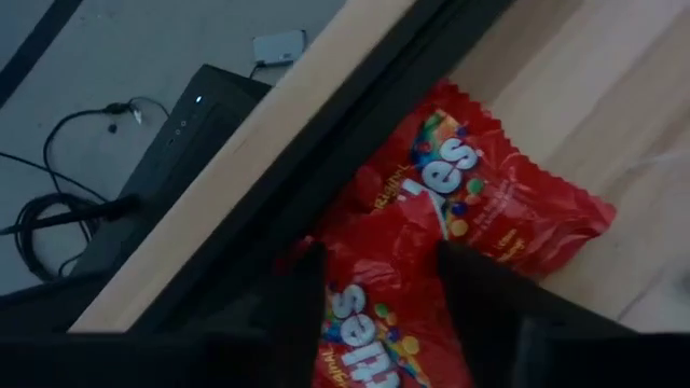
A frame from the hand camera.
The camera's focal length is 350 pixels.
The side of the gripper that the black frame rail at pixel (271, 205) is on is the left.
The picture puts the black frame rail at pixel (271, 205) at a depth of 10.0 centimetres.
